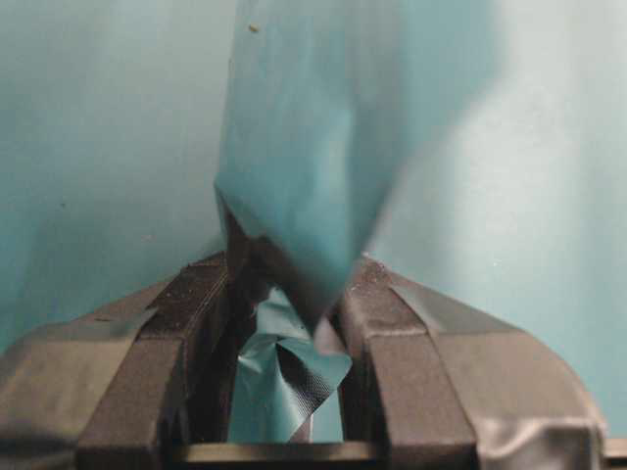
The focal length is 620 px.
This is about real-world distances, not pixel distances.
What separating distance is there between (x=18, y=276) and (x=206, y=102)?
2.43 inches

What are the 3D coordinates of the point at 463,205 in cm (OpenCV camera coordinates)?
(4.1, -0.7, 16.0)

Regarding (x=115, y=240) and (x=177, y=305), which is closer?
(x=177, y=305)

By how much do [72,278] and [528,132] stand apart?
12.1 centimetres

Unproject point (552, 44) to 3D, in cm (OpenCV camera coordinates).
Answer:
(6.8, -5.1, 17.0)

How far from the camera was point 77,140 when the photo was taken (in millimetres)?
151

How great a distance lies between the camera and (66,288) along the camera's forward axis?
0.147 metres

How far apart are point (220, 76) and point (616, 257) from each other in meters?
0.113

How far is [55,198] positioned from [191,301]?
2.62 inches

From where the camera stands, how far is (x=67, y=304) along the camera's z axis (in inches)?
5.76

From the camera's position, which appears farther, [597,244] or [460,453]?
[597,244]

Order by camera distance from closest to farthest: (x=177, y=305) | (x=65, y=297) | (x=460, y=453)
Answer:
(x=460, y=453) < (x=177, y=305) < (x=65, y=297)

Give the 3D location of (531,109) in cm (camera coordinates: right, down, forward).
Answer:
(6.1, -3.2, 16.5)

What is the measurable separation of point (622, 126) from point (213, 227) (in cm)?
11.2

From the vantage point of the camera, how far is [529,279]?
0.516 ft

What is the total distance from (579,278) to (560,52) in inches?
2.44

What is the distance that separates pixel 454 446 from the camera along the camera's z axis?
0.065m

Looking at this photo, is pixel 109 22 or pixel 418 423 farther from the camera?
pixel 109 22

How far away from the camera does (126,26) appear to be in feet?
0.514

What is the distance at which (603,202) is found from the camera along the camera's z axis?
6.38 inches

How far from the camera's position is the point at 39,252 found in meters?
0.147

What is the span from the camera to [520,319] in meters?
0.155

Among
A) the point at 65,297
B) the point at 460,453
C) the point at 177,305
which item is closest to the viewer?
the point at 460,453
